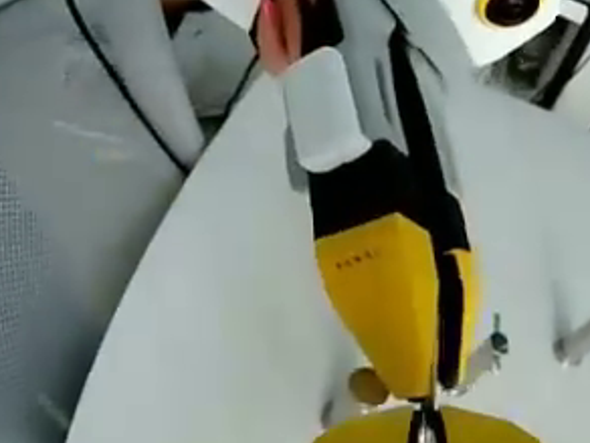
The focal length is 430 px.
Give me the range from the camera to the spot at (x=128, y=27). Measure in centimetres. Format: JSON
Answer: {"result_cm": 26.8}
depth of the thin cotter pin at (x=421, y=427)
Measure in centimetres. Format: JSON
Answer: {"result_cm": 9.8}
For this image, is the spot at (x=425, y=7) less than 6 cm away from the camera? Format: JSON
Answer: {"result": false}
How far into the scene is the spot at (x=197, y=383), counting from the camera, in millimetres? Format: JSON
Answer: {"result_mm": 229}
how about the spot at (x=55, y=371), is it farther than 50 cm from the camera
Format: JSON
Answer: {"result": false}
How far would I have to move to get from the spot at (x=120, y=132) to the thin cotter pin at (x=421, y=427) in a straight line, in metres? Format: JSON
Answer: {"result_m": 0.279}
